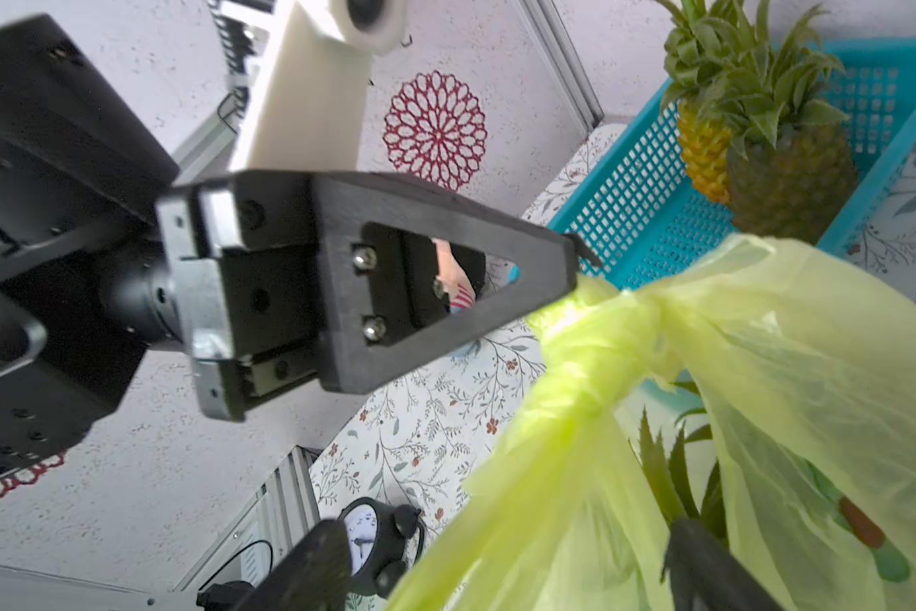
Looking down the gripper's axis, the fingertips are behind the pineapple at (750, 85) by 294 millimetres.
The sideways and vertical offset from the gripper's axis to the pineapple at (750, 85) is 174 millimetres right and 70 millimetres up.
